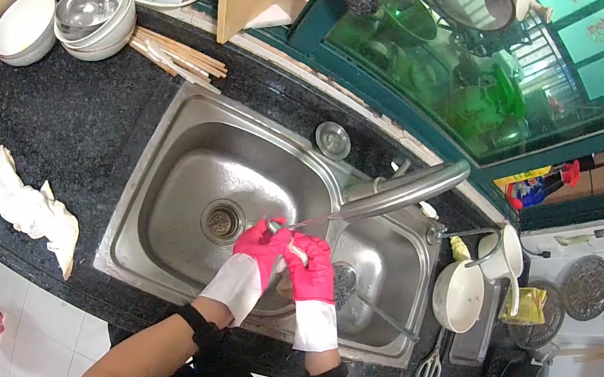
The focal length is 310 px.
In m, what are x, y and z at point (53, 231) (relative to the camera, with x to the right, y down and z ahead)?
(-0.391, 0.062, 0.361)

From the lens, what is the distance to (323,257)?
18.03 inches

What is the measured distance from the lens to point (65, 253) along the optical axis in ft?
1.197

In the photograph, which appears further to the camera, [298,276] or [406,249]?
[406,249]

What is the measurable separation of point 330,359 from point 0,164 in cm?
64.2

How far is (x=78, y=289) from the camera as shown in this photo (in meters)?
0.371

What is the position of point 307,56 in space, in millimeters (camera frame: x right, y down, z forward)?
(16, -253, 542)

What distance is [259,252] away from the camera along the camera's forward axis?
41.3 centimetres

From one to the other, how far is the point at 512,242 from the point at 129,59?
1.082 metres

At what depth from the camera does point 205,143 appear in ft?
2.166

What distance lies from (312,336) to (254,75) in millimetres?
485

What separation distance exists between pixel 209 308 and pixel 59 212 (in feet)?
0.964

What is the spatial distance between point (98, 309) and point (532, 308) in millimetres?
1172

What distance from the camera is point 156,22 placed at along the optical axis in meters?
0.487

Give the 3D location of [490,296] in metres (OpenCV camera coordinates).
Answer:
(0.654, 0.346, 0.843)

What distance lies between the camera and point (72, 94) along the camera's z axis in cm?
42.4

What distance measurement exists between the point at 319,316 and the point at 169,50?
0.547 m

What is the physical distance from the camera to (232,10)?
40.8cm

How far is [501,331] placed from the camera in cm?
82.8
